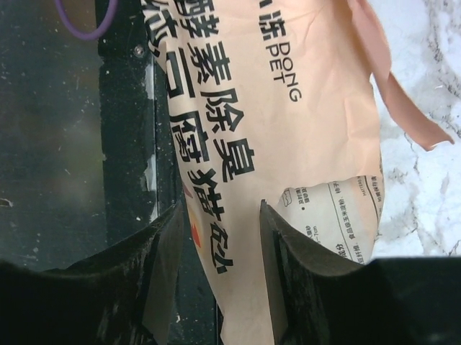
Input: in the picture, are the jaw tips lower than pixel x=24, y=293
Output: no
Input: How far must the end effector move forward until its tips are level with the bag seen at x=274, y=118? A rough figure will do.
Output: 4 centimetres
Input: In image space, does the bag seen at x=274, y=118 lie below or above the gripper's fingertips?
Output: above
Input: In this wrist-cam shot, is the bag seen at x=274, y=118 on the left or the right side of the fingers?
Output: right
